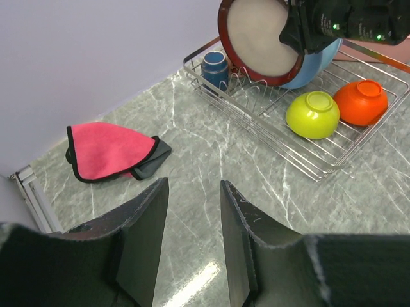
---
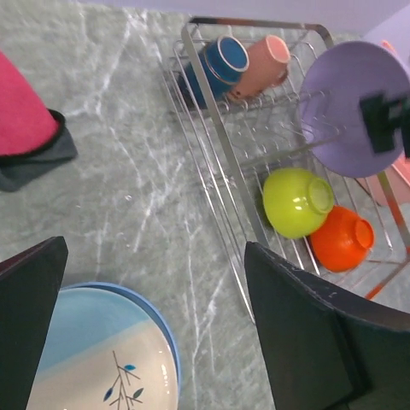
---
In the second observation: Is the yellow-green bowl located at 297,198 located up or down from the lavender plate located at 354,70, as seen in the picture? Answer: Down
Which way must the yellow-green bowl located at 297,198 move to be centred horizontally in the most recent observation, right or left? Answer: Left
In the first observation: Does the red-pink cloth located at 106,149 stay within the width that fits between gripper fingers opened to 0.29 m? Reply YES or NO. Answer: YES
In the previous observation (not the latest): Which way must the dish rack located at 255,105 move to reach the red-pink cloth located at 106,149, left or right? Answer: Left
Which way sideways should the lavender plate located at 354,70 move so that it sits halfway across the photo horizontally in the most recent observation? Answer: Left
